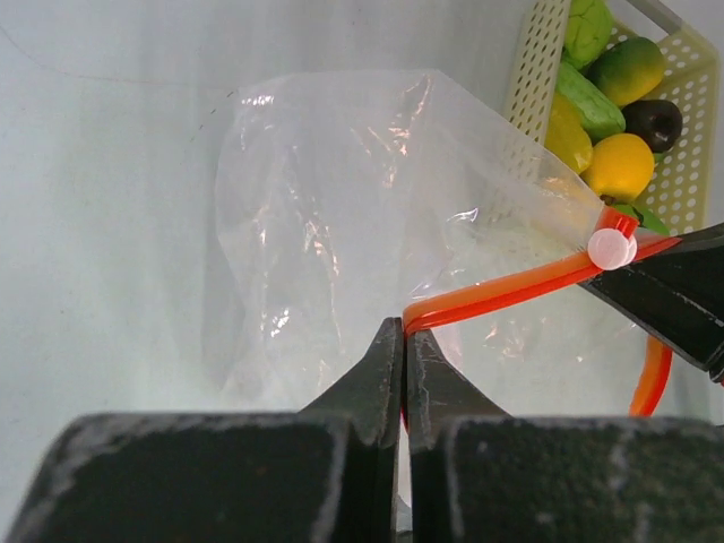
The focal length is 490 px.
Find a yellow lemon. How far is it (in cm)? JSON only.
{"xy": [617, 175], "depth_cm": 45.5}
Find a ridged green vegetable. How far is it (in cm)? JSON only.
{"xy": [603, 119], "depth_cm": 47.8}
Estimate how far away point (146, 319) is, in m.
0.314
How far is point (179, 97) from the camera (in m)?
0.340
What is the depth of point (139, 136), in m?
0.326
